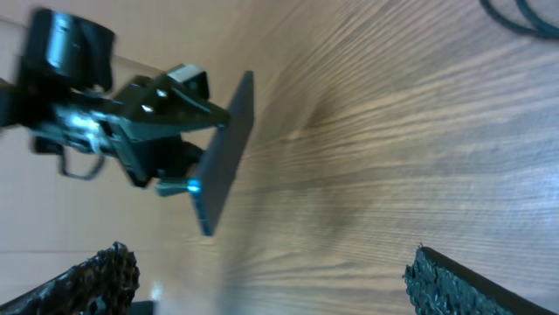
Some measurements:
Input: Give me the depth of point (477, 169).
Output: From the lens, point (477, 169) is about 20.4 cm away.
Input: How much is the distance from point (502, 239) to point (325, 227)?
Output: A string stretched from point (502, 239) to point (325, 227) would measure 17.0 cm.
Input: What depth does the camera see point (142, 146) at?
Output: The camera sees point (142, 146) at a depth of 25.4 cm.
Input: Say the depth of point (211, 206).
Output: From where the picture was taken, point (211, 206) is about 22.7 cm away.
